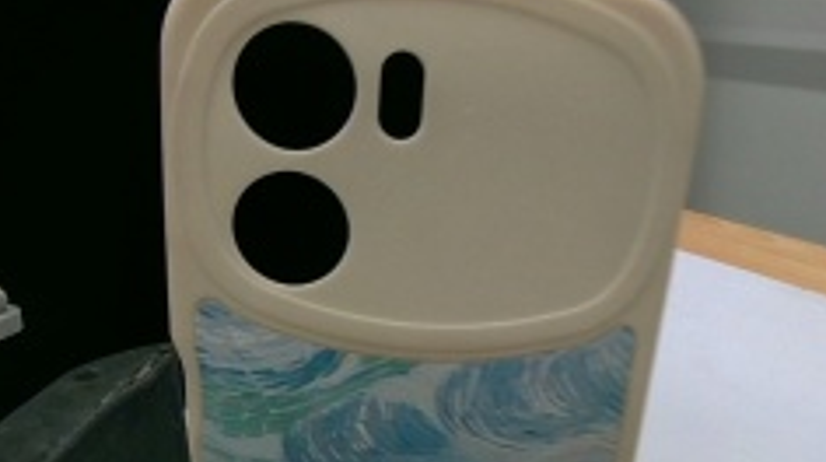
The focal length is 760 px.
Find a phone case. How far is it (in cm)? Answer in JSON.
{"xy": [435, 110], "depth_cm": 11.5}
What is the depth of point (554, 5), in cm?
11.1
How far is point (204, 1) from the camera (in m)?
0.109
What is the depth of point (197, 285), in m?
0.123
